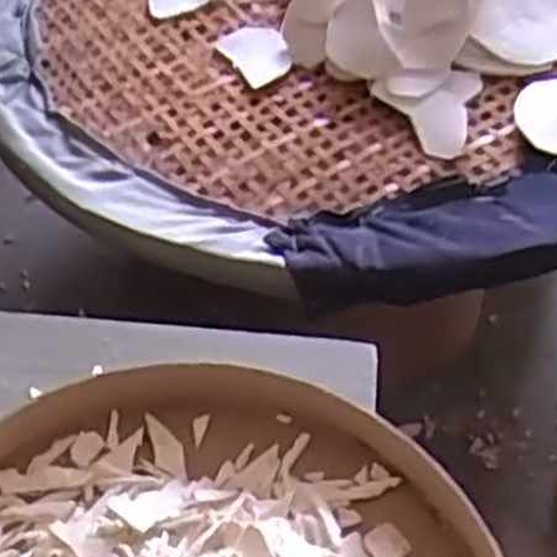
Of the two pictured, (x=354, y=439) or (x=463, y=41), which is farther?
(x=463, y=41)

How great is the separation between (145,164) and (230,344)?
390mm

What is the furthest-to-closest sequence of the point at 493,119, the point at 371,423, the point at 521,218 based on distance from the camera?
the point at 493,119 → the point at 521,218 → the point at 371,423

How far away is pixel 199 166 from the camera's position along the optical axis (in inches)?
36.71

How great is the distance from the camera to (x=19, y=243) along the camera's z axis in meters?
1.297

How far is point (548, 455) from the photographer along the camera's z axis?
43.15 inches

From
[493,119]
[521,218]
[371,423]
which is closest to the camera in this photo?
[371,423]

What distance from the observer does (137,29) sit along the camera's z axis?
108.1 cm

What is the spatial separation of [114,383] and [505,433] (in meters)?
0.698

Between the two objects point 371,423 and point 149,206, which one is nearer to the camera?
point 371,423

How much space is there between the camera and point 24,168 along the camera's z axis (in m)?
0.934

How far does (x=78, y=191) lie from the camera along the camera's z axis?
3.001 feet

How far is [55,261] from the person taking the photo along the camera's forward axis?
124.5 cm

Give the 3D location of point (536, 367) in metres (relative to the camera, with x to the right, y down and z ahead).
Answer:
(0.328, 0.114, 1.219)

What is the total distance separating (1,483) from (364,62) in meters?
0.586

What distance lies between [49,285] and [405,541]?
0.856 metres

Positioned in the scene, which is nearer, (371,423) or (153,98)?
(371,423)

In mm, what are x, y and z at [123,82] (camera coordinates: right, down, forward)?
(-165, -207, 1024)

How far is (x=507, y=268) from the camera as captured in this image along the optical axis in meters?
0.839

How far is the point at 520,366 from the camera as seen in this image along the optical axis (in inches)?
47.95

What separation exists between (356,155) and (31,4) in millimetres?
445

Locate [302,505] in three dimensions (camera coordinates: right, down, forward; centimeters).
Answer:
(1.2, 12.1, 50.2)

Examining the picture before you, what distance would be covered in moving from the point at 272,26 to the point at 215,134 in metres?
0.159
